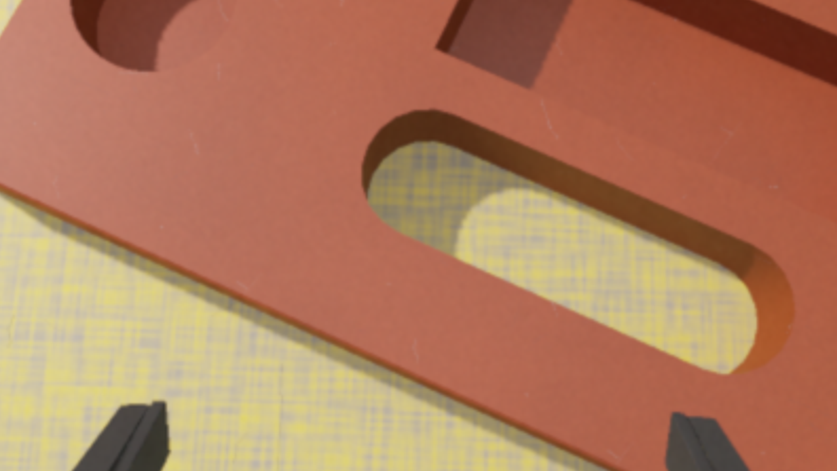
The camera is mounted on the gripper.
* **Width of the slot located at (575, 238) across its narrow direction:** 2 centimeters
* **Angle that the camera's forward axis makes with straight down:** 12°
